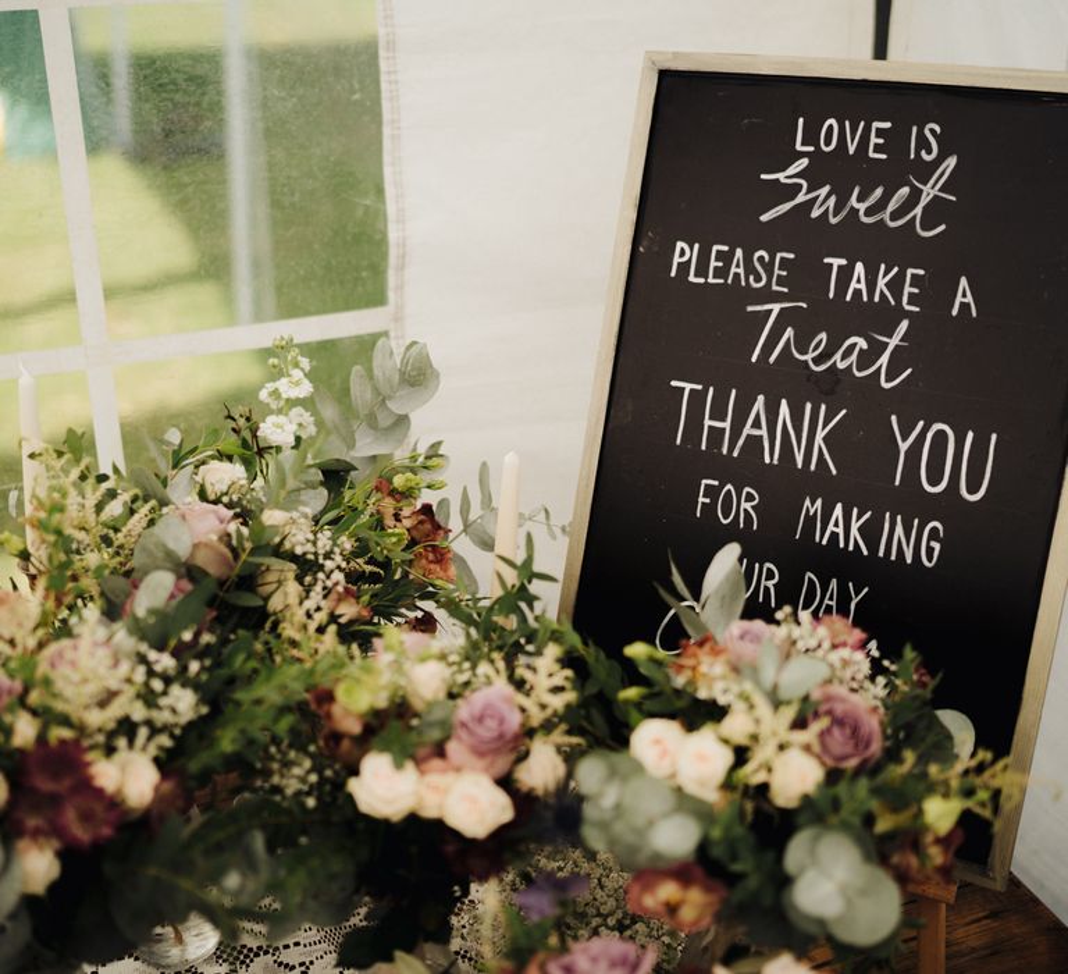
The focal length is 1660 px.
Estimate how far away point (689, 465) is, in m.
1.446
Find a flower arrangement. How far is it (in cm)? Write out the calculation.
Location: (783, 779)
Edge pixels: (587, 754), (988, 817)
Span in pixels = sqrt((988 - 587)^2 + (817 - 754)^2) = 406 px
Real span ≈ 25.5 cm
Distance from the camera = focal length * real span / span in pixels = 1660 * 25.5 / 406 = 104.3 cm
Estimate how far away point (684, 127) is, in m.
1.431
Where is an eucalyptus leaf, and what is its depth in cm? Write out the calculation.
Location: (723, 590)
Edge pixels: (716, 637), (732, 541)
Span in pixels = sqrt((732 - 716)^2 + (637 - 541)^2) = 97 px
Real span ≈ 7.1 cm
Distance from the camera = focal length * real span / span in pixels = 1660 * 7.1 / 97 = 121.5 cm
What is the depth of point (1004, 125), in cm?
131.9
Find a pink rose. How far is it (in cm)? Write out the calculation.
Location: (486, 732)
Edge pixels: (474, 770), (499, 685)
Span in pixels = sqrt((499 - 474)^2 + (770 - 685)^2) = 89 px
Real span ≈ 5.7 cm
Distance from the camera = focal length * real span / span in pixels = 1660 * 5.7 / 89 = 106.3 cm
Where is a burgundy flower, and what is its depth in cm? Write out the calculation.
Location: (677, 896)
Edge pixels: (627, 889), (722, 902)
Span in pixels = sqrt((722 - 627)^2 + (902 - 889)^2) = 96 px
Real span ≈ 5.9 cm
Distance from the camera = focal length * real span / span in pixels = 1660 * 5.9 / 96 = 102.0 cm
